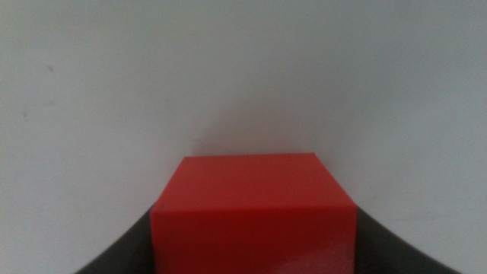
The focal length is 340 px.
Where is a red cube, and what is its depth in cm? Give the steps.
Position in the image: (254, 212)
Edge pixels: (151, 213), (355, 213)
Size in the image = 355 - 151 = 204 px
Physical size ≈ 5.3 cm
Depth = focal length × physical size / size in the image = 340 × 5.3 / 204 = 8.8 cm
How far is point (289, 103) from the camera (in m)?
0.14
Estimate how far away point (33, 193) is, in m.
0.13
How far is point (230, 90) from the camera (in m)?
0.13
